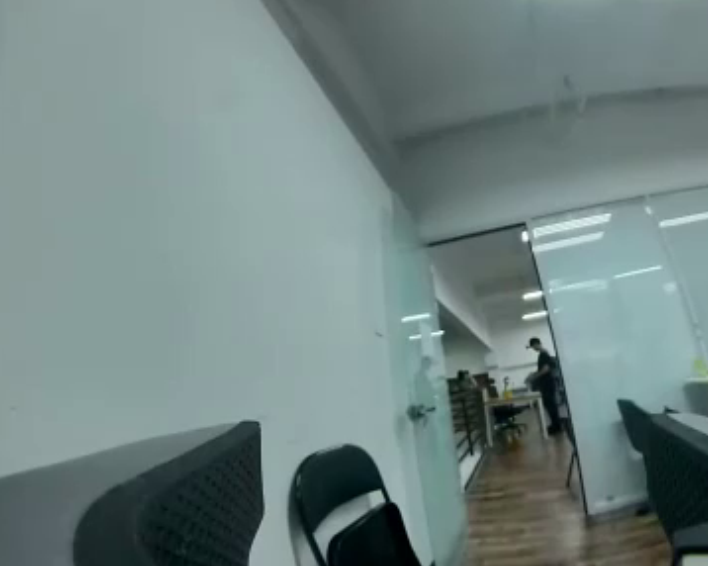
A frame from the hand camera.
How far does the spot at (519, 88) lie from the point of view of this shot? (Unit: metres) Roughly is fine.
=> Its depth is about 2.04 m.
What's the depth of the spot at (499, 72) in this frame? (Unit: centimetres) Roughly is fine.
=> Roughly 196 cm from the viewpoint.
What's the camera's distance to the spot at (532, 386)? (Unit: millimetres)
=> About 4166 mm from the camera.
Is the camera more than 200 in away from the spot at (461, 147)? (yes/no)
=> No
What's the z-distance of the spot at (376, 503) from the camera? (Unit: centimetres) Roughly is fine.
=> The depth is 111 cm.
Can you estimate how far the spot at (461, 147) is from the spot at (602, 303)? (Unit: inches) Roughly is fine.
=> Looks like 79 in.
